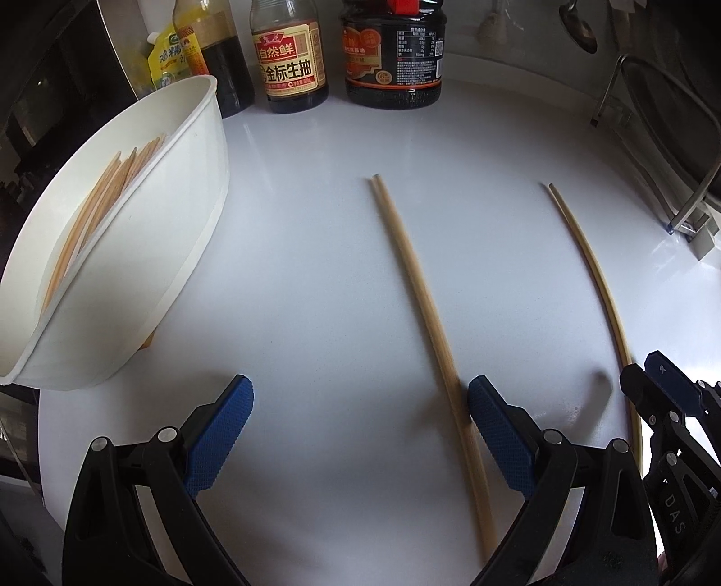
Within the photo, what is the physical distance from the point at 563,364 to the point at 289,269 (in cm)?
15.7

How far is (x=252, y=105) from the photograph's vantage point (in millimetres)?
255

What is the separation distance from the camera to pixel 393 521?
0.299 ft

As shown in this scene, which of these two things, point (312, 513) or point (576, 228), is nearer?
point (312, 513)

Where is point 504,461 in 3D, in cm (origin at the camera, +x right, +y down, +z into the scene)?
(4.8, 5.3, 7.1)

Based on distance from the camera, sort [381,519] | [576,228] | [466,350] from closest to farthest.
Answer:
[381,519] < [466,350] < [576,228]

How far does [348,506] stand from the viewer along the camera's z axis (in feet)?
0.31

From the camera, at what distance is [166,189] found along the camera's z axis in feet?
0.30

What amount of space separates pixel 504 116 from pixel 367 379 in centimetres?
29.5

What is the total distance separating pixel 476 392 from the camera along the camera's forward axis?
0.334 feet

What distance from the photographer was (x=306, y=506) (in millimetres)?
95

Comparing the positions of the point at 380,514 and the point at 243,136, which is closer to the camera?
the point at 380,514

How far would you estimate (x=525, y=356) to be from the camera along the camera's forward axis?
11.8 centimetres

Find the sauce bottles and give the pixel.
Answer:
[289, 59]

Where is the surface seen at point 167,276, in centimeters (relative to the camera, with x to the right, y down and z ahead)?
(-9.9, -1.3, 11.6)

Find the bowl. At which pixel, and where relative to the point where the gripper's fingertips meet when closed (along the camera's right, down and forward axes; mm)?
[149,253], offset (-95, -56, -34)

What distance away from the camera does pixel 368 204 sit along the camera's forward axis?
16.3 cm

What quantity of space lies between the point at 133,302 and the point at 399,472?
14.4 cm

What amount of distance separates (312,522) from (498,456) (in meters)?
0.08
